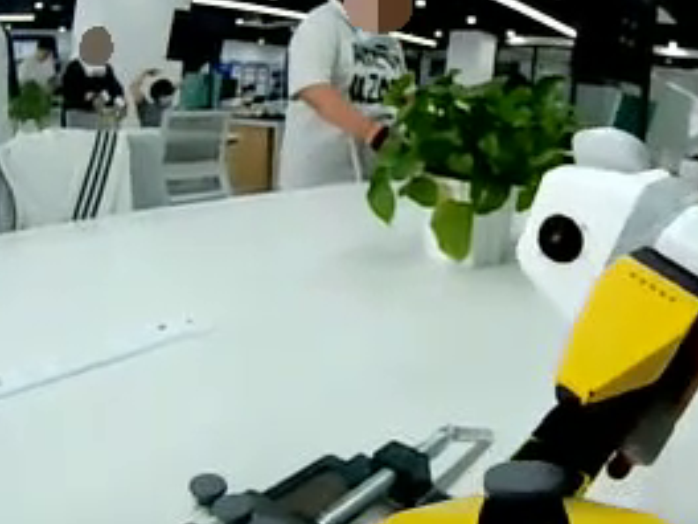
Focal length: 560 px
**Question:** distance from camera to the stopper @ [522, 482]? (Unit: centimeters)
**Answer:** 11.2

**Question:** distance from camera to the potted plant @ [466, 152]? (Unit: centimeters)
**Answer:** 75.2

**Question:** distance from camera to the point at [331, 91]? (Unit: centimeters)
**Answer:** 157.3

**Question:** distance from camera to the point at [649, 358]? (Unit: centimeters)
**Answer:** 12.8

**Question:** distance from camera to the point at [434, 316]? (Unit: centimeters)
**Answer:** 65.0

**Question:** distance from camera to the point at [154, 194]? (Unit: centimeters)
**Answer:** 132.7

